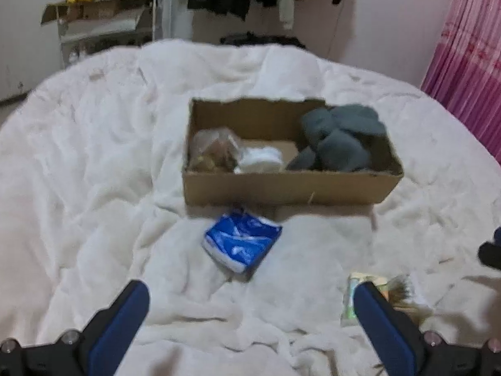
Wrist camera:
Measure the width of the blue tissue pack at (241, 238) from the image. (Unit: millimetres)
59

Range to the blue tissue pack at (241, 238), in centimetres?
25.3

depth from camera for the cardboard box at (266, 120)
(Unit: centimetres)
32.8

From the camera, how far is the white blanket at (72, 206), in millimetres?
299

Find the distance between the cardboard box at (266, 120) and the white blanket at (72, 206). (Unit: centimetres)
29.9

